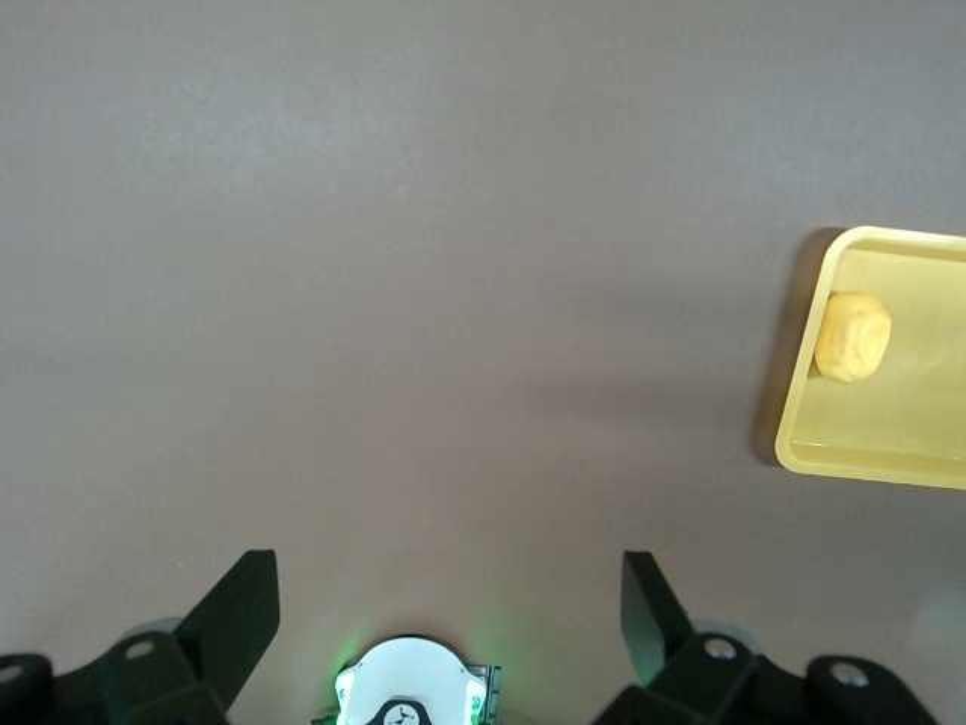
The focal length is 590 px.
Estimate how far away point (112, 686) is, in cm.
9.7
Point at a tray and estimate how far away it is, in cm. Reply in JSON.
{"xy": [886, 426], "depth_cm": 64.1}
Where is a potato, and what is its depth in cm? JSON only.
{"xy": [856, 323], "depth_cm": 56.5}
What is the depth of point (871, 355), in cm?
56.8
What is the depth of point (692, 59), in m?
0.542
